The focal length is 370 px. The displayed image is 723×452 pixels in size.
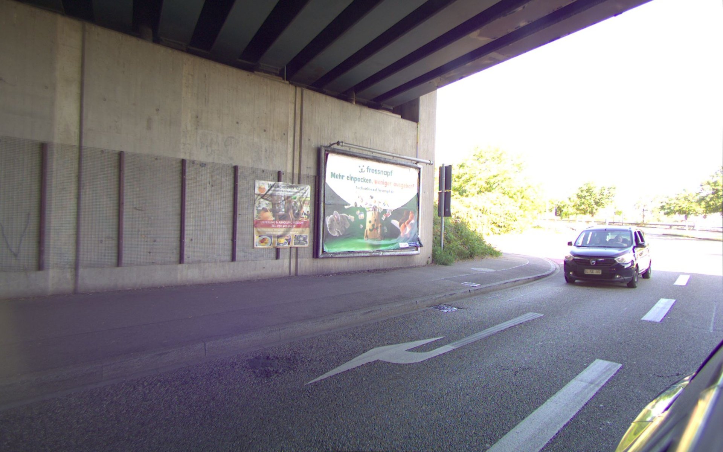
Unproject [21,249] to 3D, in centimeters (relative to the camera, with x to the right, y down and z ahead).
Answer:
(-527, 43, 588)

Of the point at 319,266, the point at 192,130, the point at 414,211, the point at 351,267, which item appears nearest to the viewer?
the point at 192,130

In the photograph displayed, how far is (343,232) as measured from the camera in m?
9.89

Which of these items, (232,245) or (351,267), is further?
(351,267)

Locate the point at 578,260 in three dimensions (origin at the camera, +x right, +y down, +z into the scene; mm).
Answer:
(6164, 1041, 10374)

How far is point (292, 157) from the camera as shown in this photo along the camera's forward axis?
9.06 m

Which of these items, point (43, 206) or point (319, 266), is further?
point (319, 266)

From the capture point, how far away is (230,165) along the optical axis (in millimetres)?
8047

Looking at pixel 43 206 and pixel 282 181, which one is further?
pixel 282 181

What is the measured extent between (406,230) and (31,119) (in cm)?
882

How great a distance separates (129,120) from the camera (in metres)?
6.80

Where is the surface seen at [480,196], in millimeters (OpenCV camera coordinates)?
(17076, -3337, 51423)

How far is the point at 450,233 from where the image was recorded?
50.1 ft

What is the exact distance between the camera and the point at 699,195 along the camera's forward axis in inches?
2168

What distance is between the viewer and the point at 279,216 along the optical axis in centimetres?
875

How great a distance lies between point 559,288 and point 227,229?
26.7ft

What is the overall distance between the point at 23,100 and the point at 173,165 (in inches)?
90.9

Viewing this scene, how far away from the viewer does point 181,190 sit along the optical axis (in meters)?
7.40

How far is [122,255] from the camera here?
6711mm

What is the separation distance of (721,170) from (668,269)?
47002mm

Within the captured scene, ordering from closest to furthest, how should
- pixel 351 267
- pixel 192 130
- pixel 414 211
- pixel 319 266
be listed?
pixel 192 130 → pixel 319 266 → pixel 351 267 → pixel 414 211

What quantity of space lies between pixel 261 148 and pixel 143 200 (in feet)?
8.73

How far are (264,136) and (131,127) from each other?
8.60 feet
